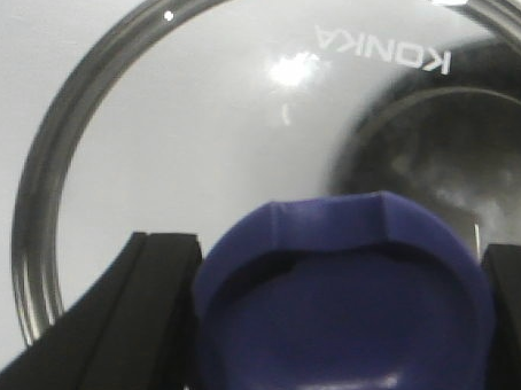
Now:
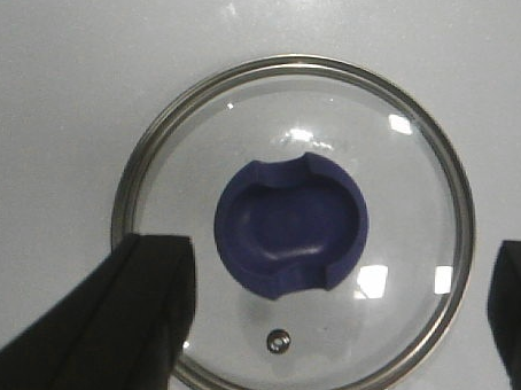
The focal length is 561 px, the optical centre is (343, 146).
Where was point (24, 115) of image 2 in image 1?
out of view
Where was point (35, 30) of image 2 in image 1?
out of view
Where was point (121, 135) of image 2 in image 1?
out of view
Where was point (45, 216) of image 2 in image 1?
out of view
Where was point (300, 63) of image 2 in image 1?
out of view
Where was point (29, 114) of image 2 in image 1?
out of view
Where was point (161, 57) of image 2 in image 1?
out of view
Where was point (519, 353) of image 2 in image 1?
on the gripper
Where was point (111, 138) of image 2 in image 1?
out of view
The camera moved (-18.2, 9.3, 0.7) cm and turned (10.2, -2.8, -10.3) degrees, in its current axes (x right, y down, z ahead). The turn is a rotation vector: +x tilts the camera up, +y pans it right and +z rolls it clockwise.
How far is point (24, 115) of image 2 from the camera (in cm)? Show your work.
Match in image 1: out of view, so can't triangulate
Depth by eye ~ 28.7 cm
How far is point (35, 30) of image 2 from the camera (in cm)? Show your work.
Match in image 1: out of view, so can't triangulate
Depth by eye ~ 29.5 cm
